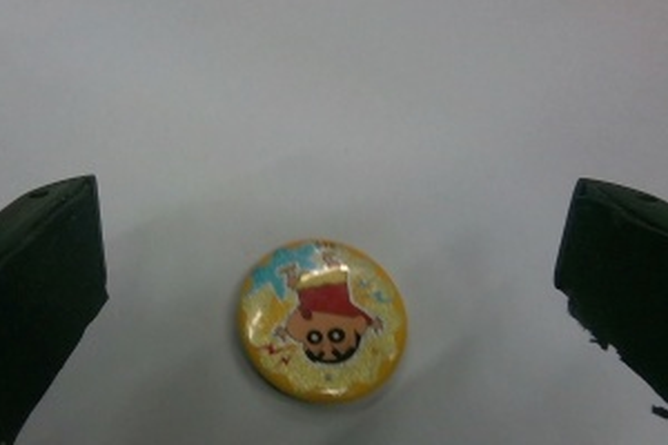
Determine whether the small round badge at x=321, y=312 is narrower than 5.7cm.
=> yes
